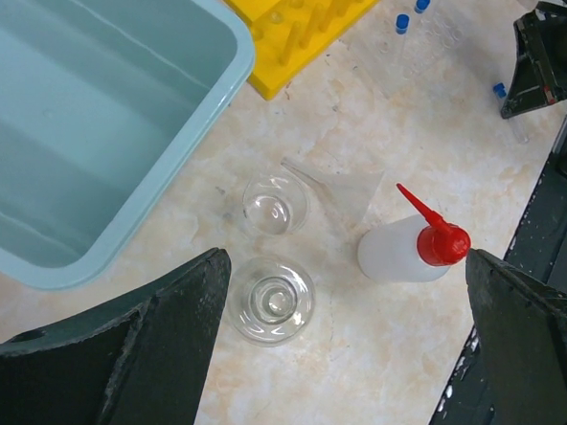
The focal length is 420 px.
Input: Gust hitting the squeeze bottle seen at <408, 252> on its outward-facing side: would it move right or left in the photo?
Output: left
Input: If the camera panned left, would the squeeze bottle seen at <408, 252>'s distance from the centre of the view grow?
Output: yes
